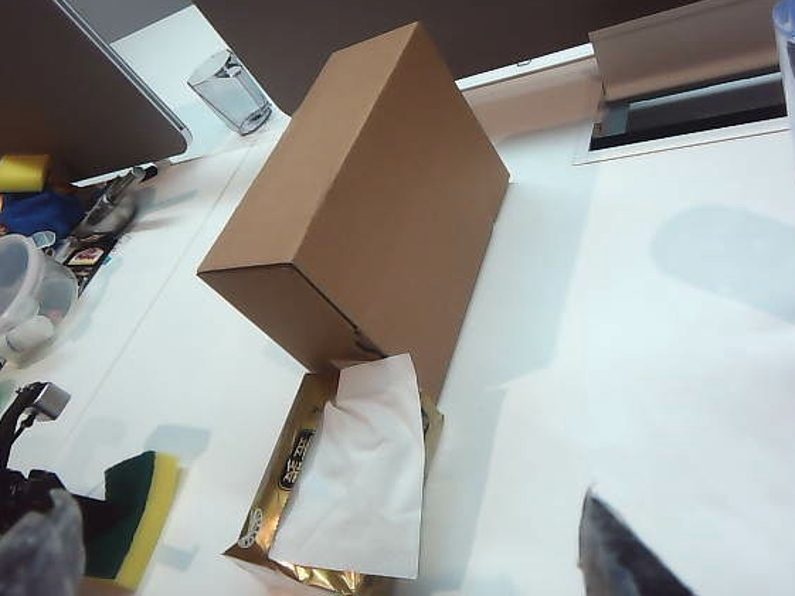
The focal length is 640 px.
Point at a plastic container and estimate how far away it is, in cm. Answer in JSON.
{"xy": [4, 306], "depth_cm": 90.4}
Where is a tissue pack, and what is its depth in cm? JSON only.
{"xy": [319, 387], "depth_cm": 45.9}
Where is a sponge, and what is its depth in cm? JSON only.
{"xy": [20, 172], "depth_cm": 105.1}
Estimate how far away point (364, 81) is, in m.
0.470
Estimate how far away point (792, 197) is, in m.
0.436
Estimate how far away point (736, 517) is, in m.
0.331
